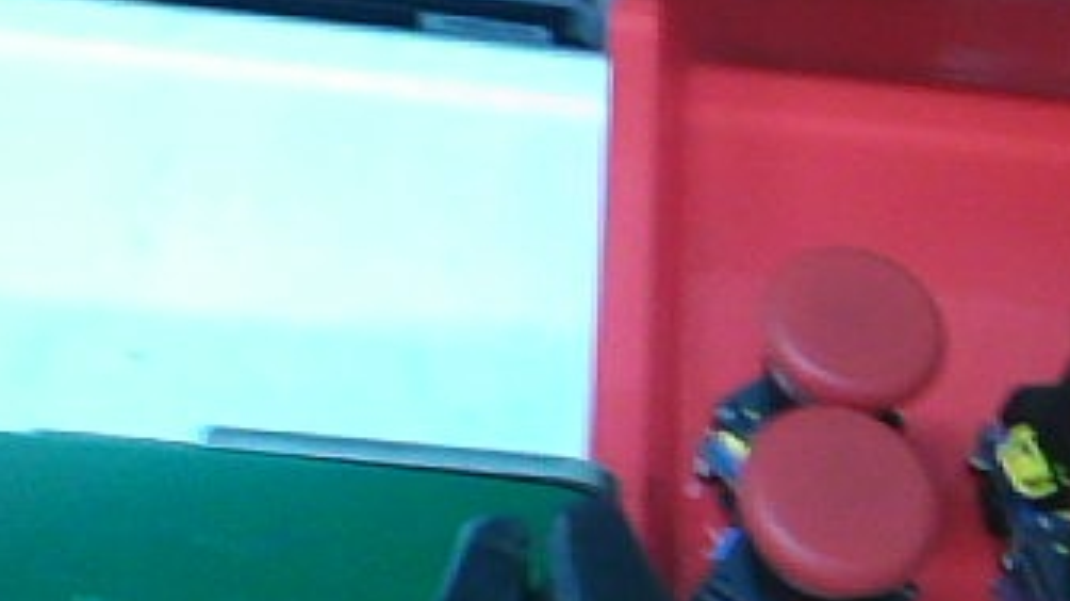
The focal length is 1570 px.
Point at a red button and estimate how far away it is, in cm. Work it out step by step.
Location: (841, 509)
Endpoints: (743, 473), (933, 536)
Span in the image = sqrt((933 - 743)^2 + (536 - 473)^2) = 200 px
Physical span: about 3.6 cm
Distance from the camera = focal length * physical span / span in the image = 1570 * 3.6 / 200 = 28.3 cm
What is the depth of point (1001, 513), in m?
0.358
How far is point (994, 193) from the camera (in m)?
0.436
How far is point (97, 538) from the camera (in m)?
0.284
